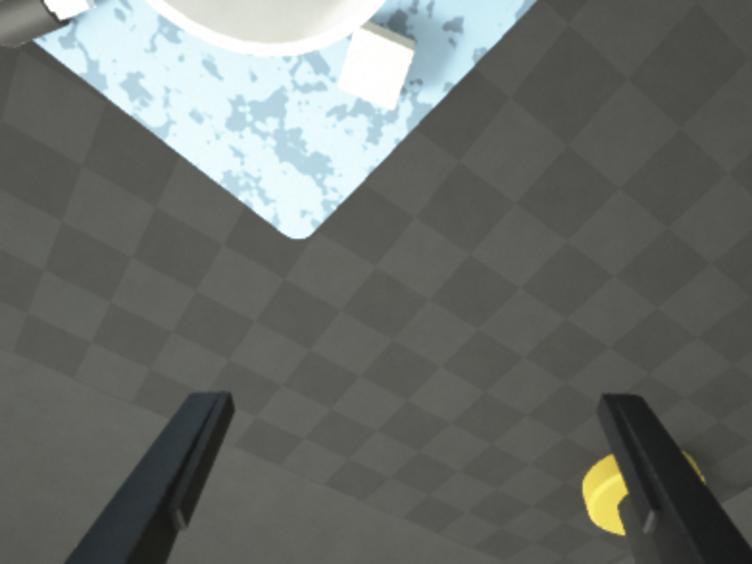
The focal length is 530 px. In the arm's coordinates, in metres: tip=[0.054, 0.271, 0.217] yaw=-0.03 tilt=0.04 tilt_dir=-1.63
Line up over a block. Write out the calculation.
Block: at (377, 64)
Spot straight below the gripper: (418, 138)
Gap right in the picture ≈ -0.018 m
Gap up in the picture ≈ 0.039 m
Picture right, in the arm's axes = (cos(yaw), sin(yaw)) = (cos(-0.03), sin(-0.03)) = (1.000, -0.030)
Picture up, in the arm's axes = (-sin(yaw), cos(yaw)) = (0.030, 1.000)
Move = gap right · picture right + gap up · picture up = -0.018 · (1.000, -0.030) + 0.039 · (0.030, 1.000) = (-0.017, 0.040) m
New position = tip + move = (0.054, 0.271) + (-0.017, 0.040) = (0.037, 0.311) m
Distance to move = √((-0.017)² + 0.040²) = 0.043 m
Lined up already (within 0.02 m)? 0.043 ≥ 0.02, so no
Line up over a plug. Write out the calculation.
Plug: at (33, 12)
Spot straight below the gripper: (418, 138)
Gap right in the picture ≈ -0.162 m
Gap up in the picture ≈ 0.056 m
Picture right, in the arm's axes = (cos(yaw), sin(yaw)) = (cos(-0.03), sin(-0.03)) = (1.000, -0.030)
Picture up, in the arm's axes = (-sin(yaw), cos(yaw)) = (0.030, 1.000)
Move = gap right · picture right + gap up · picture up = -0.162 · (1.000, -0.030) + 0.056 · (0.030, 1.000) = (-0.160, 0.061) m
New position = tip + move = (0.054, 0.271) + (-0.160, 0.061) = (-0.106, 0.332) m
Distance to move = √((-0.160)² + 0.061²) = 0.171 m
Lined up already (within 0.02 m)? 0.171 ≥ 0.02, so no
